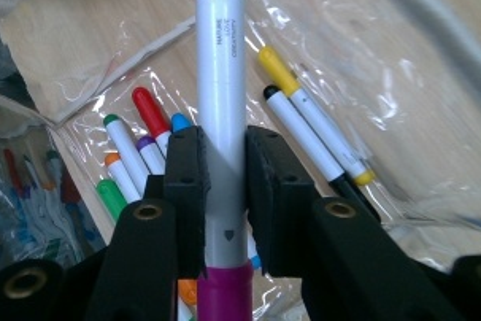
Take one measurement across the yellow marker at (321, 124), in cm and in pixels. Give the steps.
True span ≈ 13.3 cm
Endpoints: (262, 49), (367, 182)
Span in the image = √((367 − 262)² + (182 − 49)²) = 169 px
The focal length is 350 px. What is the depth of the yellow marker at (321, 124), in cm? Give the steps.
Distance = focal length × true span / span in the image = 350 × 13.3 / 169 = 27.5 cm
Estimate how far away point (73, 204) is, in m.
0.30
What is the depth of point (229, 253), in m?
0.10
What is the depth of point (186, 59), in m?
0.31
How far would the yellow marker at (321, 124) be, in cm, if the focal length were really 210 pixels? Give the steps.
Distance = focal length × true span / span in the image = 210 × 13.3 / 169 = 16.5 cm
